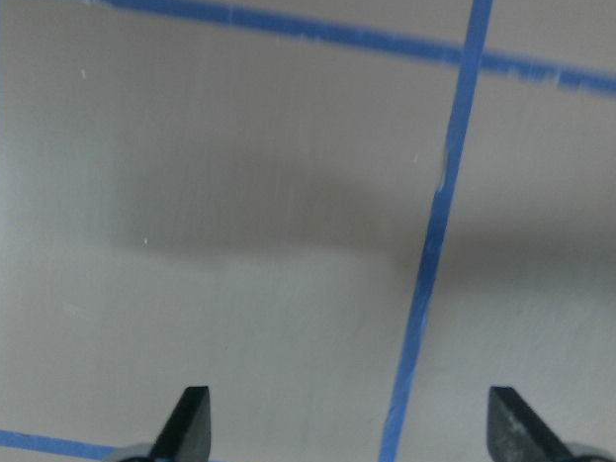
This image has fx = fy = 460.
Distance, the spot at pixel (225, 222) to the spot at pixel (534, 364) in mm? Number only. 192
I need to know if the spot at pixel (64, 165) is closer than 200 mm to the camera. No
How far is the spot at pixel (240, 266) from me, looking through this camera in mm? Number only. 247
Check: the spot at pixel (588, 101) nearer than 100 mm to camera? No
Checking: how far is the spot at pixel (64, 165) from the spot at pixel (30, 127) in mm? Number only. 25
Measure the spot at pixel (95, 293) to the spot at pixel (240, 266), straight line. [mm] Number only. 80
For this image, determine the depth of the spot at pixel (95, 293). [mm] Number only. 248
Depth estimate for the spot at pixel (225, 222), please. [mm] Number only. 243
